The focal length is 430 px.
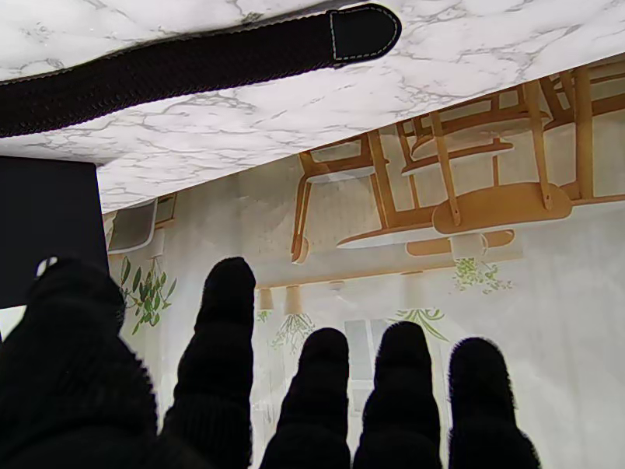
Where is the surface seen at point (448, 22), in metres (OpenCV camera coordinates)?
(0.087, -0.135, 0.278)

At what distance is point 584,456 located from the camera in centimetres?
54.0

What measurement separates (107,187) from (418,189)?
0.46 m

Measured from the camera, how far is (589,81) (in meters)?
0.59

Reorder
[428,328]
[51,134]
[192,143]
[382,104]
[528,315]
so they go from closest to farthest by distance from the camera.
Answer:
[51,134]
[382,104]
[192,143]
[528,315]
[428,328]

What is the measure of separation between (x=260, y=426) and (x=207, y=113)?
0.57 metres

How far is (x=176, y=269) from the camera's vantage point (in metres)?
0.88

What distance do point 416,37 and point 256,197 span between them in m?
0.53

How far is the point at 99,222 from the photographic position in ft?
1.53

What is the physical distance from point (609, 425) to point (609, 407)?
2.2 centimetres

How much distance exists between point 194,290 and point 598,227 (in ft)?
2.21

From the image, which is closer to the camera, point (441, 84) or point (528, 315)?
point (441, 84)

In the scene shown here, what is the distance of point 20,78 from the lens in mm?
260

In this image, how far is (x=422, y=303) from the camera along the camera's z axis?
640 millimetres

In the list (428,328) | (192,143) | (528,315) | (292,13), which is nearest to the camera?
(292,13)

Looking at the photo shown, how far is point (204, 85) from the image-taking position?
264 mm

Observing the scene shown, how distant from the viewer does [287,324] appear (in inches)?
28.85

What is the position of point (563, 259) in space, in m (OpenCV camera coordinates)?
(0.335, 0.034, 0.579)

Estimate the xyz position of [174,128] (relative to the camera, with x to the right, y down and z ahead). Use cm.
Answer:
(-13.0, -9.9, 39.7)

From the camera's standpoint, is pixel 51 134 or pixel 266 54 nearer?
pixel 266 54

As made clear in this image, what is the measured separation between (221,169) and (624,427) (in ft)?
2.00

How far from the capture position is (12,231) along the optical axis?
398 mm

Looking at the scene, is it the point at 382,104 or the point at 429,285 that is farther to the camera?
the point at 429,285
